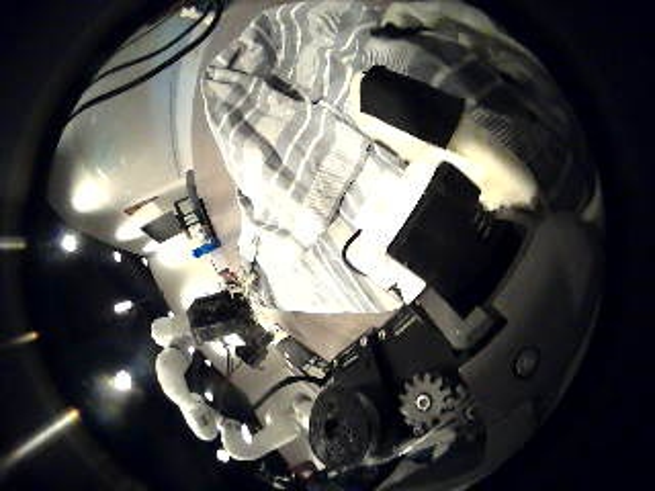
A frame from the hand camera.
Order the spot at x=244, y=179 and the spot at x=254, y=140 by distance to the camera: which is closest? The spot at x=254, y=140
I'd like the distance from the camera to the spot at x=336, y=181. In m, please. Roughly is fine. Around 0.11 m
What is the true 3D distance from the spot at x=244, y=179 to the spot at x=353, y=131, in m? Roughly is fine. Around 0.10 m
